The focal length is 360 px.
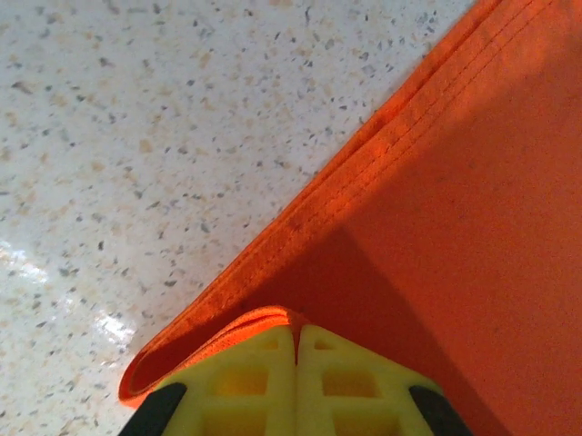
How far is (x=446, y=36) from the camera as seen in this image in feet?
0.465

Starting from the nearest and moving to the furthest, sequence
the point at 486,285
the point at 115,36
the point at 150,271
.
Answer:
the point at 115,36 < the point at 150,271 < the point at 486,285

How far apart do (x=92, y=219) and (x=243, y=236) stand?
0.054 meters

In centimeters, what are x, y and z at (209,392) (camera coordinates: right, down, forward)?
(-1.5, 3.2, 6.4)

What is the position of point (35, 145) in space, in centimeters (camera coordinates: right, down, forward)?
(-8.3, -2.3, 11.4)

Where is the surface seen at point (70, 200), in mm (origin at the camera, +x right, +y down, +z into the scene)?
(-76, -6, 121)

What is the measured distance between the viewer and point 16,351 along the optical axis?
0.421ft

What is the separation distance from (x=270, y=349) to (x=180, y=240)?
0.230 feet

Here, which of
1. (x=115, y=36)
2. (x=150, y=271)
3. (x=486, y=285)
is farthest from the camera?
(x=486, y=285)

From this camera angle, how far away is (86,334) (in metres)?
0.134

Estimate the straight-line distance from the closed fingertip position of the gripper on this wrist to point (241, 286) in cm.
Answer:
5.6

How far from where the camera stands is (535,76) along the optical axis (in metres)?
0.156

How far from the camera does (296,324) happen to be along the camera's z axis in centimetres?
9.0

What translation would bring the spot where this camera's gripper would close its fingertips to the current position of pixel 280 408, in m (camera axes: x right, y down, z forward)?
(-0.003, -0.004, -0.037)

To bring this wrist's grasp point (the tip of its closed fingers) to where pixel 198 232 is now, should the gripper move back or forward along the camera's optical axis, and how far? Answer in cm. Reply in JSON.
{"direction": "forward", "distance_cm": 4.3}

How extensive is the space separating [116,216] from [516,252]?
0.604ft

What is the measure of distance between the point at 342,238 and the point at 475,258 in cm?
7.1

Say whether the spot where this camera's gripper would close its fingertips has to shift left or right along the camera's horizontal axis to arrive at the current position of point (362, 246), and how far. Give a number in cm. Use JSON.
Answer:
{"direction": "right", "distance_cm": 3.0}

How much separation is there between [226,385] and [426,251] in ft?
0.393

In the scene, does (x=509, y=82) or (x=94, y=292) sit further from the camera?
(x=509, y=82)

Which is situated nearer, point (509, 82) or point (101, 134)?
point (101, 134)

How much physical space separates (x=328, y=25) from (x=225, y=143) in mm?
58

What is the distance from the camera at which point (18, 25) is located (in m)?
0.105

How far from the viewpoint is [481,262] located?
172mm

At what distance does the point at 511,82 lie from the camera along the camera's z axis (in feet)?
0.505

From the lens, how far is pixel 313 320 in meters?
0.157

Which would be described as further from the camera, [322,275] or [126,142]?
[322,275]
